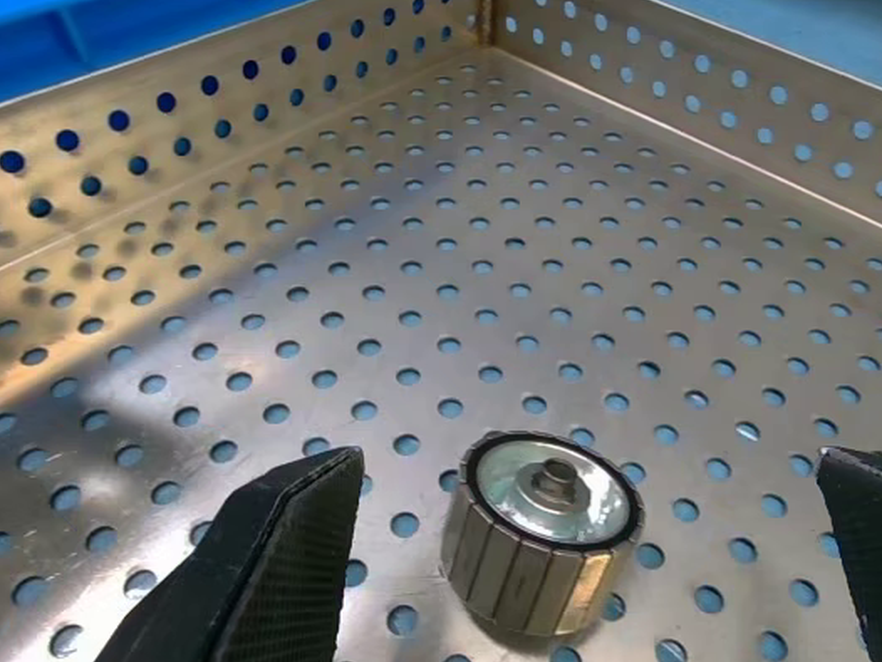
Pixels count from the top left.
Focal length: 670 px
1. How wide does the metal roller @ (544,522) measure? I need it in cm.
Roughly 3.4 cm.
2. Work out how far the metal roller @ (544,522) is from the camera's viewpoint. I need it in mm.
Close to 118 mm.
